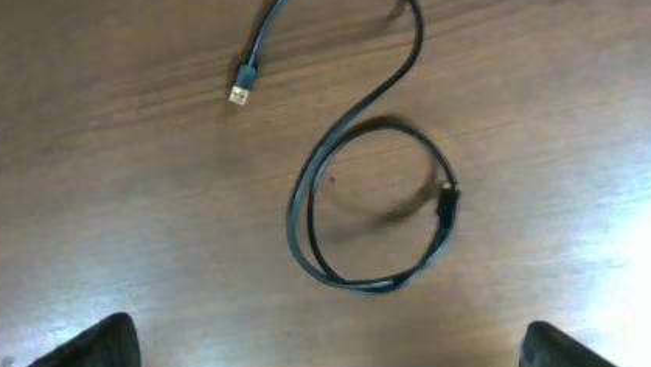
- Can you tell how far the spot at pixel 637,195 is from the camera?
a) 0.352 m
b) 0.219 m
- a) 0.352 m
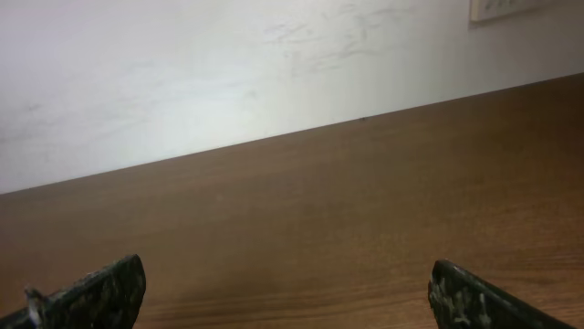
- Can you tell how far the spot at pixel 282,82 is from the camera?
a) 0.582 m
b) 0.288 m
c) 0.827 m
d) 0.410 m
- a) 0.582 m
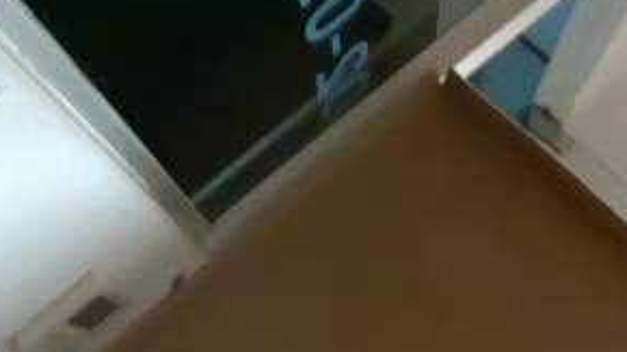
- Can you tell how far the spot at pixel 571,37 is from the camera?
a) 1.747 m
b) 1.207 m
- a) 1.747 m
